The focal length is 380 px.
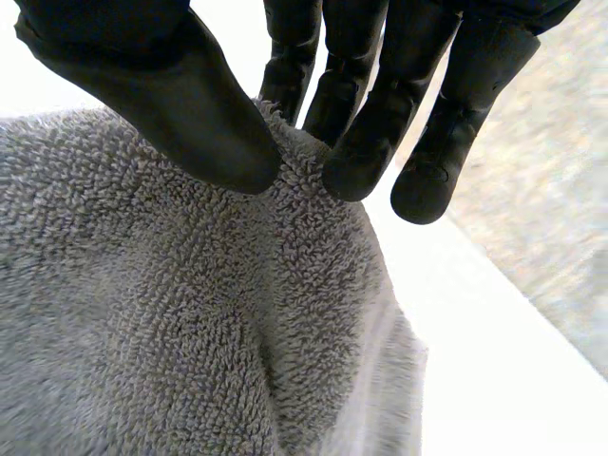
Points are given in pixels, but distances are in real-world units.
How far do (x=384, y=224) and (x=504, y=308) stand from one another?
0.201 m

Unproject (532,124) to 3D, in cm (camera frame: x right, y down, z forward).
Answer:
(36.0, -15.5, 57.6)

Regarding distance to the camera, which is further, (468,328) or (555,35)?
(555,35)

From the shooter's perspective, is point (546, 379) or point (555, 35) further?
point (555, 35)

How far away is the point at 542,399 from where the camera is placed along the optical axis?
1.294ft

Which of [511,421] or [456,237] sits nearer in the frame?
[511,421]

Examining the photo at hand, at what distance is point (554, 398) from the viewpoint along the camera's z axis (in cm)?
40.6

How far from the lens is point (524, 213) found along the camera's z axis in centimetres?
57.8

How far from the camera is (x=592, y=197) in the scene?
512 millimetres

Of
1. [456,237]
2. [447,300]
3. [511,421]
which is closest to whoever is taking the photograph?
[511,421]

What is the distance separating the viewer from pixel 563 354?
49.1 cm

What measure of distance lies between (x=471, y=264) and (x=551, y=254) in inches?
4.44

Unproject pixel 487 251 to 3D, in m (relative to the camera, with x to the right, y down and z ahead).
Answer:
(0.311, 0.044, 0.618)

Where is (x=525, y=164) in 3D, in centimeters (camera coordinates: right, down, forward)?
(35.2, -9.4, 58.1)

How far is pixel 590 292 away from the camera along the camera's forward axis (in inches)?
20.02

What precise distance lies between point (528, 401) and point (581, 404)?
0.329 feet

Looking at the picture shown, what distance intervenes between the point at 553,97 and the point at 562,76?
3.0 cm

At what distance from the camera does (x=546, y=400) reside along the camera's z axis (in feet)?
1.299

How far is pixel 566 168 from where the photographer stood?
538 mm

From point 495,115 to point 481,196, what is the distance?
136 millimetres

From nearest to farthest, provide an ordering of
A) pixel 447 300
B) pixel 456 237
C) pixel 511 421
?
1. pixel 511 421
2. pixel 447 300
3. pixel 456 237

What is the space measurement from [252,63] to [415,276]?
501 millimetres

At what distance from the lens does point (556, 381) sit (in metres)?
0.434
